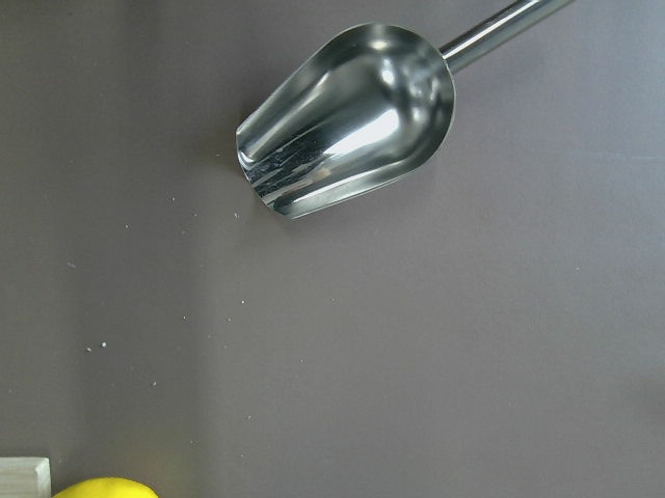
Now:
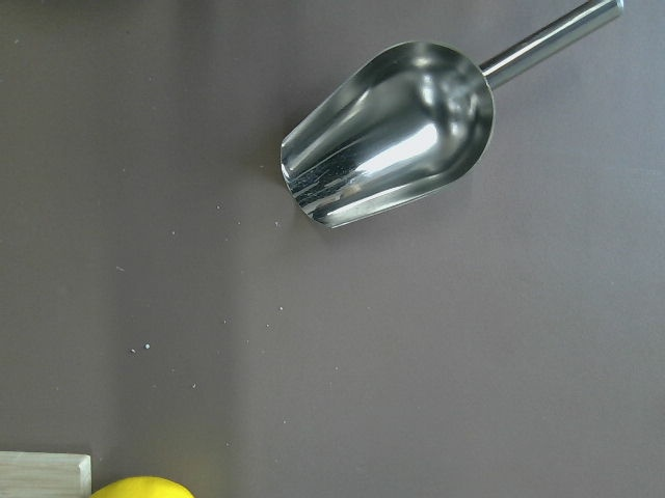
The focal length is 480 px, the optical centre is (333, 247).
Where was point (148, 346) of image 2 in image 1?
[104, 344]
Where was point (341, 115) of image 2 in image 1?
[299, 99]
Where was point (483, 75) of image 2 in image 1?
[443, 58]
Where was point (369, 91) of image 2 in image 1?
[328, 75]
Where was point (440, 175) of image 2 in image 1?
[402, 162]
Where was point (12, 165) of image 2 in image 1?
out of view
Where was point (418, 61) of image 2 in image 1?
[377, 44]
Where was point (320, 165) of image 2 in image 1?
[279, 153]
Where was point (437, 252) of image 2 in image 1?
[402, 241]
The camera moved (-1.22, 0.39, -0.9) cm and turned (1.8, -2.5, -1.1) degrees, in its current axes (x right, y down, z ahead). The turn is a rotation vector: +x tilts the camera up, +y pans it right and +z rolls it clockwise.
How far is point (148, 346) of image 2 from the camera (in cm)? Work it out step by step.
Same point in image 1: (104, 344)
Lens distortion: small
Without the rotation = (104, 344) rotated by (-1.8, 2.5, 1.1) degrees = (126, 354)
Parallax in x = 126 − 148 = -22 px
Pixels from centre = 126 − 333 = -207 px
Depth = (focal length × move right − pixels from centre × move ahead) ÷ parallax = (480 × (-1.22) − (-207) × (-0.9)) ÷ (-22) = (-585.6 − 186.3) ÷ (-22) = -771.9 ÷ (-22) = 35.1 cm
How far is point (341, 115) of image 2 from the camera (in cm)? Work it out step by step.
Same point in image 1: (299, 99)
Lens distortion: small
Without the rotation = (299, 99) rotated by (-1.8, 2.5, 1.1) degrees = (323, 115)
Parallax in x = 323 − 341 = -18 px
Pixels from centre = 323 − 333 = -10 px
Depth = (focal length × move right − pixels from centre × move ahead) ÷ parallax = (480 × (-1.22) − (-10) × (-0.9)) ÷ (-18) = (-585.6 − 9) ÷ (-18) = -594.6 ÷ (-18) = 33.0 cm
